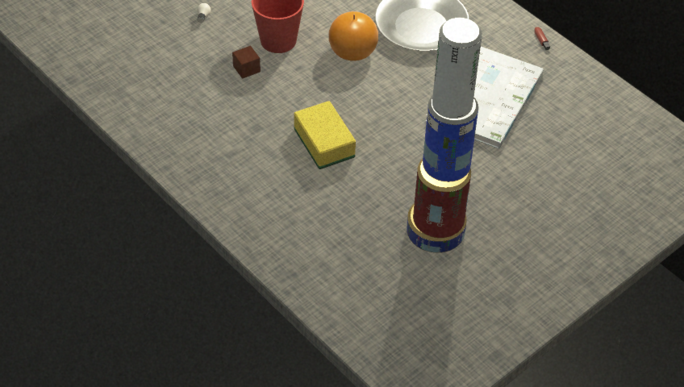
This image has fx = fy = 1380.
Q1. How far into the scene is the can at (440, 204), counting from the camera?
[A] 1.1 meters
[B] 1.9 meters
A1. [B]

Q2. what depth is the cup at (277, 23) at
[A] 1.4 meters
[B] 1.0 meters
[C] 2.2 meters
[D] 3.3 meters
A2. [C]

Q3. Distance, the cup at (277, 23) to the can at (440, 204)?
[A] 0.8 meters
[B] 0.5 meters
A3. [B]

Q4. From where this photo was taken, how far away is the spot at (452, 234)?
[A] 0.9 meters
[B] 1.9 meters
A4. [B]

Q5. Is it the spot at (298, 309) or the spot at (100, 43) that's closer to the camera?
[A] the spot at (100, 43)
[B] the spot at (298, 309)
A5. [B]

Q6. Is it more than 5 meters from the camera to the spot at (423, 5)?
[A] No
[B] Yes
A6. [A]

